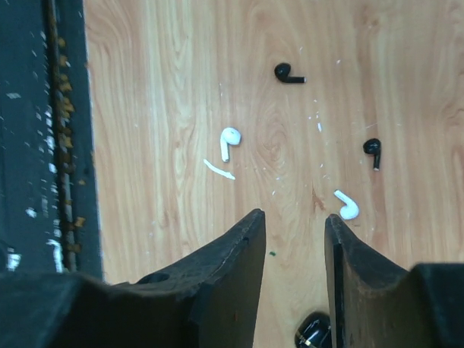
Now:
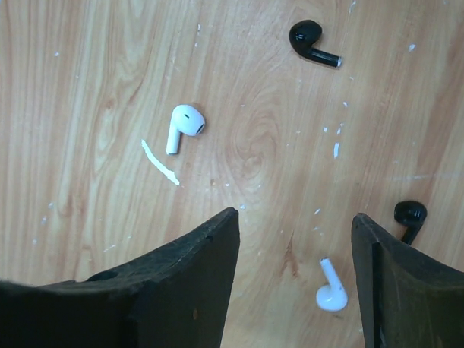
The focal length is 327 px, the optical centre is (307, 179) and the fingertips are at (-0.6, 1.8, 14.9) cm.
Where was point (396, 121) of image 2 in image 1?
[345, 101]
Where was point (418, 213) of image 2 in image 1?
[376, 144]
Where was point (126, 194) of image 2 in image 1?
[202, 196]
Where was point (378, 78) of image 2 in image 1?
[327, 82]
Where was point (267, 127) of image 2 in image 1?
[277, 127]
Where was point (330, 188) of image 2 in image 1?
[324, 149]
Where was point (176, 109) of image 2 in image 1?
[224, 131]
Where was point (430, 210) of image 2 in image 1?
[381, 142]
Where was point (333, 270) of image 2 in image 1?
[344, 194]
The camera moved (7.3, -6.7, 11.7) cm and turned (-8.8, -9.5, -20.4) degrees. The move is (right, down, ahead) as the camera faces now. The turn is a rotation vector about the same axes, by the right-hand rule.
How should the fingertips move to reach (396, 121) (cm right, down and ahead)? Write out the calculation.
In image 1: (345, 101)
Lens distortion: small
With the camera's turn undone = (345, 101) rotated by (8.8, 9.5, 20.4) degrees = (441, 72)
Shift in y = 72 − 121 = -49 px
Pixels from centre = 72 − 179 = -107 px
Depth = (focal length × move down − pixels from centre × move ahead) ÷ shift = (327 × (-6.7) − (-107) × 11.7) ÷ (-49) = (-2190.9 − (-1251.9)) ÷ (-49) = -939 ÷ (-49) = 19.2 cm
Right of the camera = (x − centre x) × depth ÷ focal length = (396 − 307) × 19.2 ÷ 327 = 5.2 cm
Down from the camera = (y − centre y) × depth ÷ focal length = (121 − 179) × 19.2 ÷ 327 = -3.4 cm
Offset = (right, down, depth) − fingertips = (5.2, -3.4, 19.2) − (-0.6, 1.8, 14.9) = (5.8, -5.2, 4.3) cm
Would closing now pinch that exact spot? no
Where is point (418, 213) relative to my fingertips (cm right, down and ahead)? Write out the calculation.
In image 1: (376, 144)
Lens distortion: small
With the camera's turn undone = (376, 144) rotated by (8.8, 9.5, 20.4) degrees = (455, 128)
Shift in y = 128 − 213 = -85 px
Pixels from centre = 128 − 179 = -51 px
Depth = (focal length × move down − pixels from centre × move ahead) ÷ shift = (327 × (-6.7) − (-51) × 11.7) ÷ (-85) = (-2190.9 − (-596.7)) ÷ (-85) = -1594.2 ÷ (-85) = 18.8 cm
Right of the camera = (x − centre x) × depth ÷ focal length = (418 − 307) × 18.8 ÷ 327 = 6.4 cm
Down from the camera = (y − centre y) × depth ÷ focal length = (213 − 179) × 18.8 ÷ 327 = 2.0 cm
Offset = (right, down, depth) − fingertips = (6.4, 2.0, 18.8) − (-0.6, 1.8, 14.9) = (7.0, 0.2, 3.9) cm
Would closing now pinch that exact spot? no
